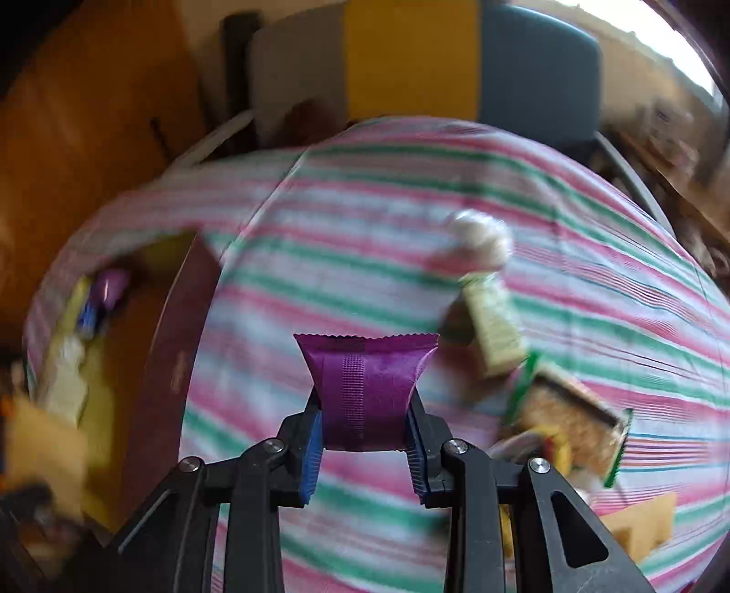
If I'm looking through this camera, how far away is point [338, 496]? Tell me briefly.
About 0.145 m.

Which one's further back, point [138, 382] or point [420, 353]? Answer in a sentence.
Point [138, 382] sits farther back.

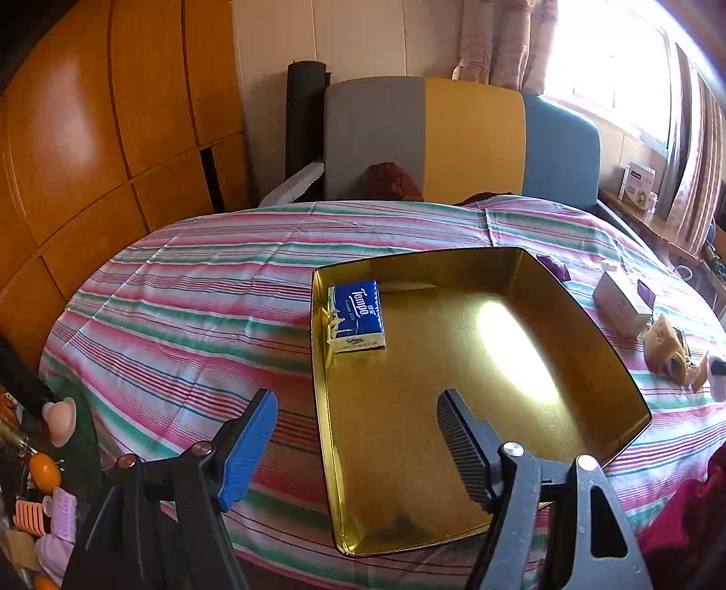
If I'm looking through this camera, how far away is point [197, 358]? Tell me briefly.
About 0.283 m.

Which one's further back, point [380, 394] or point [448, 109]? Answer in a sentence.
Point [448, 109] sits farther back.

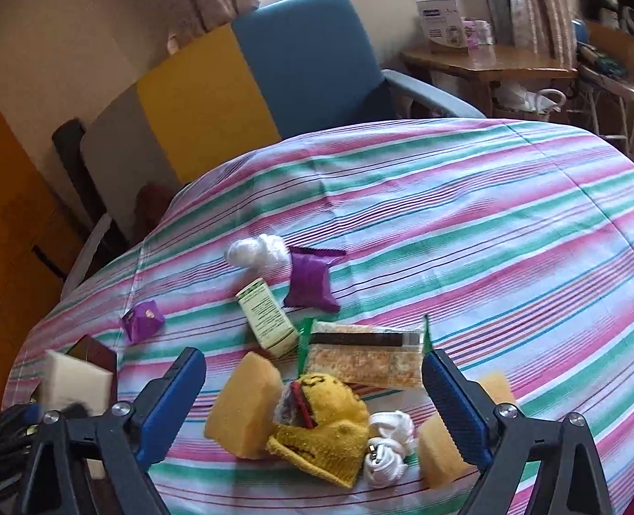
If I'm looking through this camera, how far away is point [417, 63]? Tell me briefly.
About 0.765 m.

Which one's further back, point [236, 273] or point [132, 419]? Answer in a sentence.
Point [236, 273] sits farther back.

